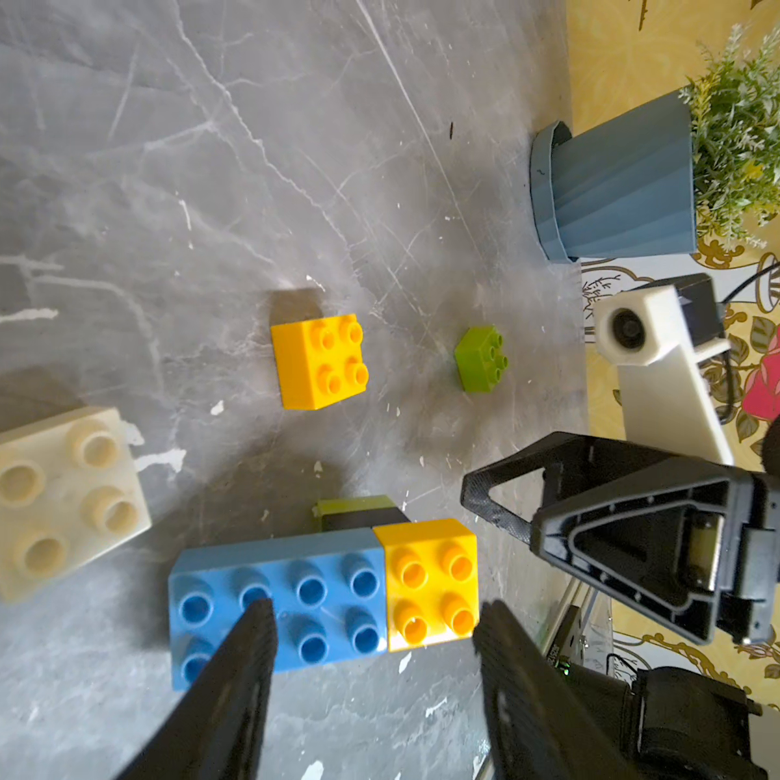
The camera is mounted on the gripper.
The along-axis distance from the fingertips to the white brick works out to 1.2 cm.
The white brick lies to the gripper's left.
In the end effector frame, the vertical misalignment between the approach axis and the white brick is 2.3 cm up.
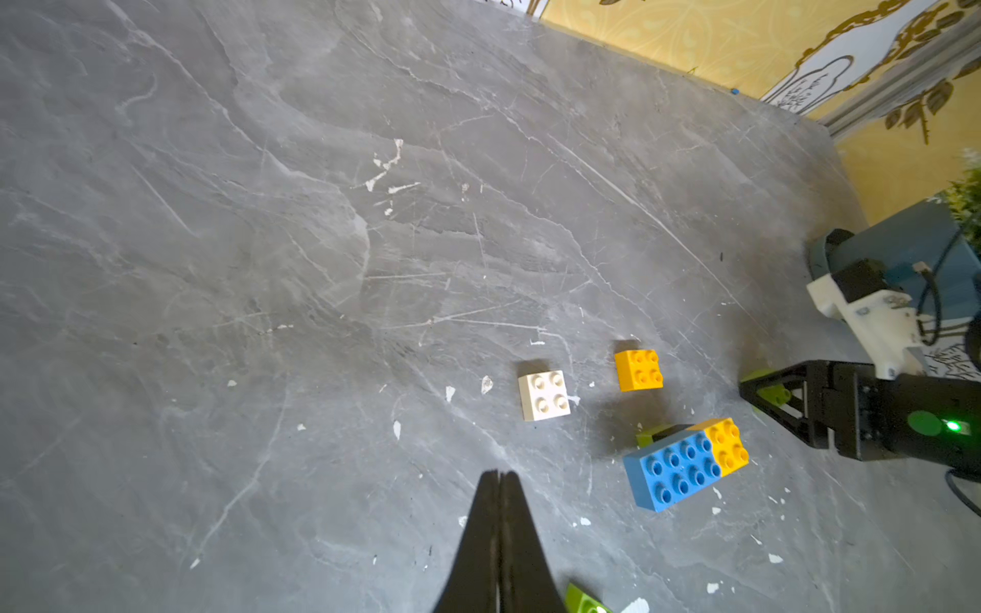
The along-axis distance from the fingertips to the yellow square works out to 11.8 cm.
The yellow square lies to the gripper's right.
